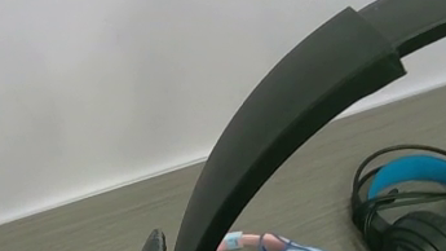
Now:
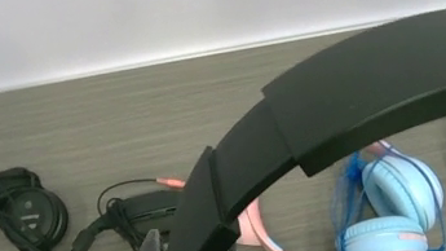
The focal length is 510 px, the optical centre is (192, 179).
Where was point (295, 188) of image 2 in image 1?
out of view
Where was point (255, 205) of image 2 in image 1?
out of view
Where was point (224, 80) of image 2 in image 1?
[134, 208]
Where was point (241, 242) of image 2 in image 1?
out of view
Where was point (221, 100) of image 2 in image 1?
[134, 226]
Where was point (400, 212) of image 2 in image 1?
out of view
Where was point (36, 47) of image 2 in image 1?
out of view
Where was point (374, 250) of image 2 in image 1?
out of view
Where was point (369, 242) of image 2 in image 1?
out of view
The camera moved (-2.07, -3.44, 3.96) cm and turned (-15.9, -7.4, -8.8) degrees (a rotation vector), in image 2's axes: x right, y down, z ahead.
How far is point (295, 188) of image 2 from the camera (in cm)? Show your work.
Same point in image 1: out of view, so can't triangulate
Depth: about 59.9 cm
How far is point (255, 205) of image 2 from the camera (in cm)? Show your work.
Same point in image 1: out of view, so can't triangulate
Depth: about 56.9 cm
